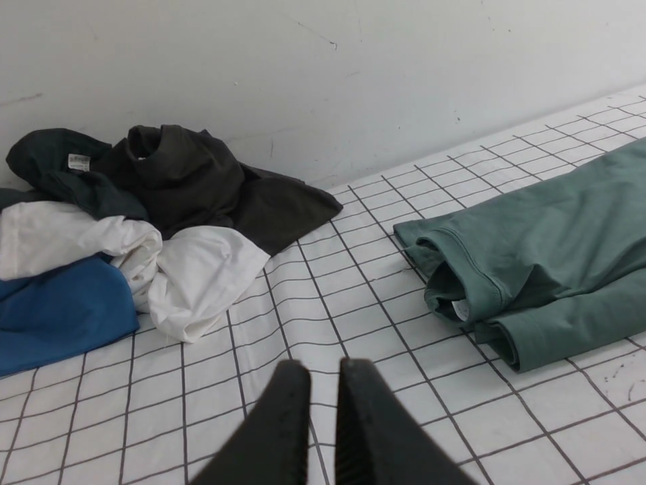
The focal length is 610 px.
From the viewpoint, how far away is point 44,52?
659 mm

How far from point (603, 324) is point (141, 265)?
1.424 feet

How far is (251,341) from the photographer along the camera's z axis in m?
0.54

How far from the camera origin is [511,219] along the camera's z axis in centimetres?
54.0

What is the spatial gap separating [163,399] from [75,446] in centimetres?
7.5

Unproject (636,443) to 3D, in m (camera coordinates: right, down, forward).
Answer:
(0.183, 0.118, 0.359)

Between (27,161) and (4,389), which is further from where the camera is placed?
(27,161)

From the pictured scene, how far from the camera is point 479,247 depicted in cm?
50.9

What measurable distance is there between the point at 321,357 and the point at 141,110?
401 millimetres

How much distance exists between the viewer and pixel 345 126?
2.657 feet

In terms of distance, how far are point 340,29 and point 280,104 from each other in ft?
0.38

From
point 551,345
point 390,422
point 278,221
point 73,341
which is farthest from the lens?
point 278,221

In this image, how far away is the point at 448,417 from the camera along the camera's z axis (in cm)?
40.9

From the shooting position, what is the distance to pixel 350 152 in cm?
83.1

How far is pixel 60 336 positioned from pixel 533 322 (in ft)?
1.49

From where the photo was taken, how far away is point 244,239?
0.65 m

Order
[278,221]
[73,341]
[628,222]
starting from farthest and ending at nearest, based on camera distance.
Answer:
1. [278,221]
2. [73,341]
3. [628,222]

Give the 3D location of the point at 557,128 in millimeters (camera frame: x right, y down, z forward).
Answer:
(317, -153, 834)

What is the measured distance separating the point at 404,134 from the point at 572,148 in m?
0.21

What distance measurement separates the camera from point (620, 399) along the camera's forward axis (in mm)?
389

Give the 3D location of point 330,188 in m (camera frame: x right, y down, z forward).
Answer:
(0.010, -0.074, 0.825)

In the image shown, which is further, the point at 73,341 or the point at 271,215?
the point at 271,215
